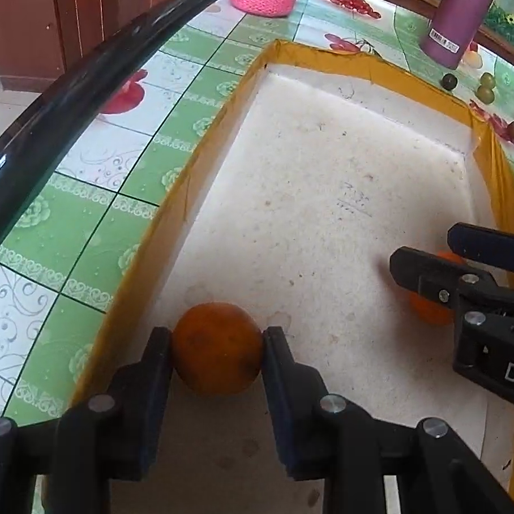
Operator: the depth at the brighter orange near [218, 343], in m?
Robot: 0.103
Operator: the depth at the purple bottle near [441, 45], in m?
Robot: 0.330
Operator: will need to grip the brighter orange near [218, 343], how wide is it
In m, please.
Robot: 0.029
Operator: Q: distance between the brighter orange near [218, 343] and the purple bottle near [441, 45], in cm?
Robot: 48.0
